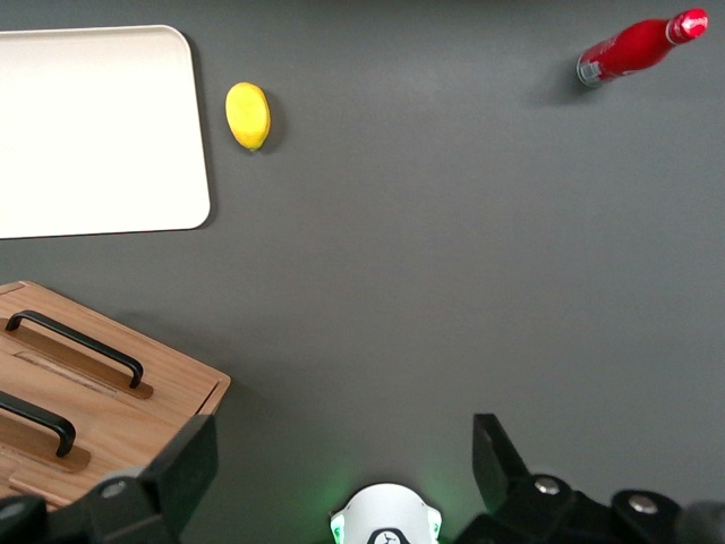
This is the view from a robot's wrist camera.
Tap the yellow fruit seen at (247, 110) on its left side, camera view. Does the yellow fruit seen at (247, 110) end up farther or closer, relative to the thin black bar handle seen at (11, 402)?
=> farther
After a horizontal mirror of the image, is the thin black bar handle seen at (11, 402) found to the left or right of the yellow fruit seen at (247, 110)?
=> right
